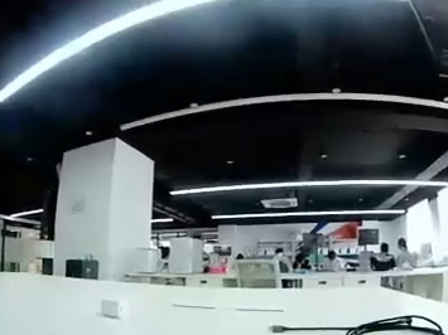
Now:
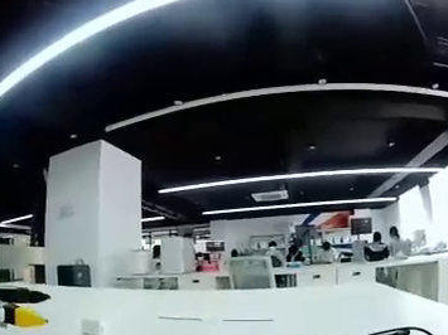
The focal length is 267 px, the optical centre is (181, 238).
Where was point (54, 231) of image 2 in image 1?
[64, 226]
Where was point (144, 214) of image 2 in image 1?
[154, 215]
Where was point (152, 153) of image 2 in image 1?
[165, 154]
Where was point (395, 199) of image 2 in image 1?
[403, 212]
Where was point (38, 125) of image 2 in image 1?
[53, 120]
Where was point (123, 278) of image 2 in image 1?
[130, 276]
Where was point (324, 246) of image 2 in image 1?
[330, 256]
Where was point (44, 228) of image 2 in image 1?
[54, 223]
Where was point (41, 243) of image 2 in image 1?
[50, 237]
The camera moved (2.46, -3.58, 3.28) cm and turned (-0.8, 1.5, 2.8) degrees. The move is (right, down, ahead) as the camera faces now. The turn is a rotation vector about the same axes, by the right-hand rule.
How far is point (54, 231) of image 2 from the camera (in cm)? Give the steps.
In image 1: (64, 226)
Lens distortion: too large to triangulate
Depth: about 349.4 cm
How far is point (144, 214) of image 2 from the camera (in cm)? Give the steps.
In image 1: (154, 215)
Lens distortion: small
Without the rotation = (154, 215) rotated by (0.8, -1.5, -2.8) degrees = (146, 213)
Parallax in x = 146 - 144 = 2 px, too small to triangulate
Depth: about 574.7 cm
